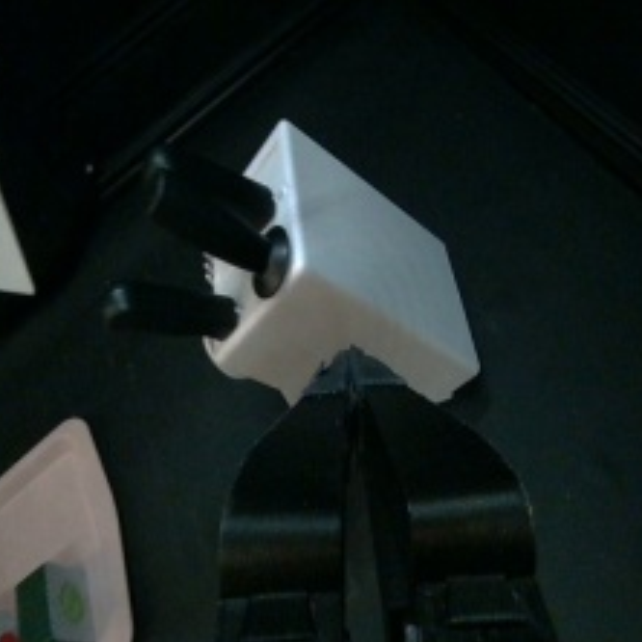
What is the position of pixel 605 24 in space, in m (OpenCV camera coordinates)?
(0.178, -0.139, 0.279)

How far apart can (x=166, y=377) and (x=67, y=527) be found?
0.323 feet

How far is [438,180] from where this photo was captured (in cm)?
32.1

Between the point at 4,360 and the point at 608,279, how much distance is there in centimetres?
47.2

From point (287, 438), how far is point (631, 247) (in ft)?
0.825

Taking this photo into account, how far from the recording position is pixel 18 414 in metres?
0.370

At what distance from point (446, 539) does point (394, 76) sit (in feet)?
1.198

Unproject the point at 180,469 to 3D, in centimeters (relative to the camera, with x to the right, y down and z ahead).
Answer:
(-9.2, 7.3, 29.8)

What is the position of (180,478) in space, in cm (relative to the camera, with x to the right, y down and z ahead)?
(-9.1, 7.7, 29.5)

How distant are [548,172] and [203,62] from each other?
0.357 m

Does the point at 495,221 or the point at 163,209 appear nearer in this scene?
the point at 163,209

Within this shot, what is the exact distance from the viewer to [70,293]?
16.23 inches

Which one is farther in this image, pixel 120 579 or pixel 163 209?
pixel 120 579

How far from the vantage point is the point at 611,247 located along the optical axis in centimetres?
26.0

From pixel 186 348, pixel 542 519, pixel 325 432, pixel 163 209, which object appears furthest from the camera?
pixel 186 348

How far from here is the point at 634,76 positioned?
27.3cm

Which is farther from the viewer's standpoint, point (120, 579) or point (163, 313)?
point (120, 579)

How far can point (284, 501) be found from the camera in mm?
76

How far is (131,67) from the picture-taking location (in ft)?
1.538

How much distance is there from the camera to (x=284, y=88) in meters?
0.426

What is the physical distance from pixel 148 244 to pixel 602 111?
0.362 metres

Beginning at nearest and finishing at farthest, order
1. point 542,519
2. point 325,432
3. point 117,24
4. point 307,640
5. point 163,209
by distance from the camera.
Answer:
point 307,640, point 325,432, point 163,209, point 542,519, point 117,24

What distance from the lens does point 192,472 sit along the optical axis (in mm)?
294
